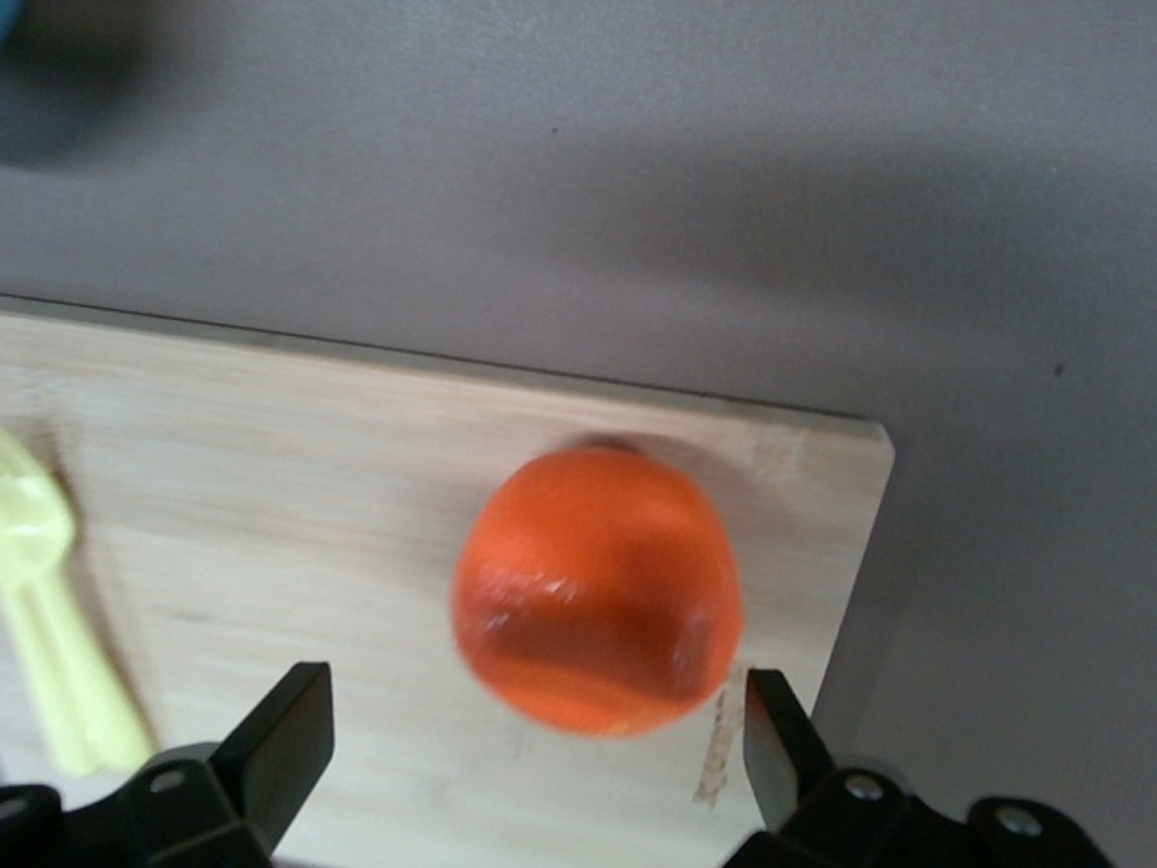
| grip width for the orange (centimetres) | 7 |
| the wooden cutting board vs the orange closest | orange |
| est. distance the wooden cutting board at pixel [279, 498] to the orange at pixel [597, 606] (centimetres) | 12 |
